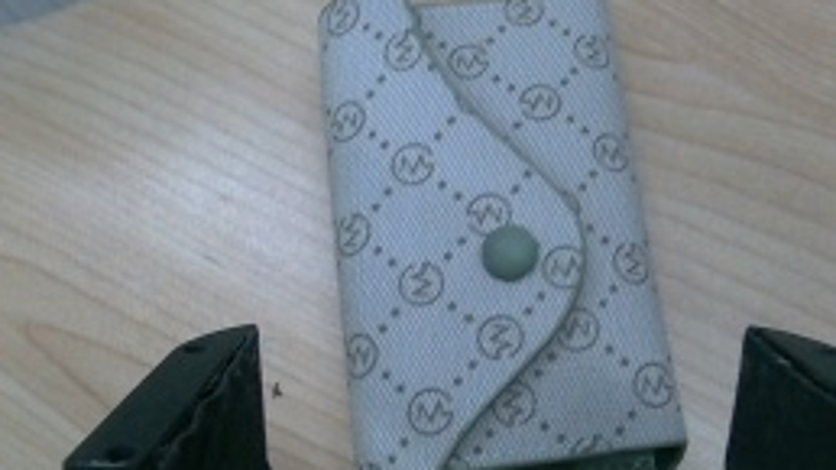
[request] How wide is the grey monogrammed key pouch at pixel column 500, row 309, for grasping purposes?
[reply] 6.1 centimeters
